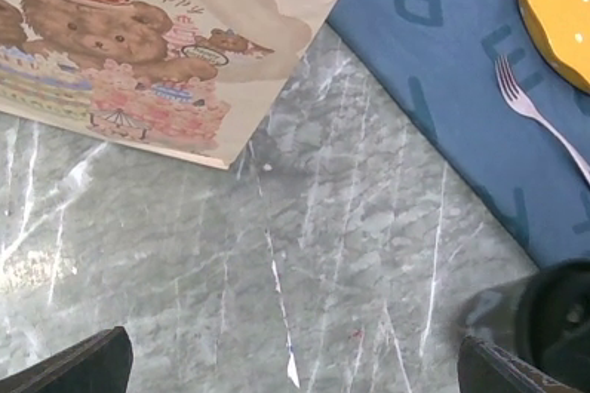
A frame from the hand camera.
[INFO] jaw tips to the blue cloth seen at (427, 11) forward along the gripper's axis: 37.5cm.
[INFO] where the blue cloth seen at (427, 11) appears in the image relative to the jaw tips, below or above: Above.
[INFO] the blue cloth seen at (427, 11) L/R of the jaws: Right.
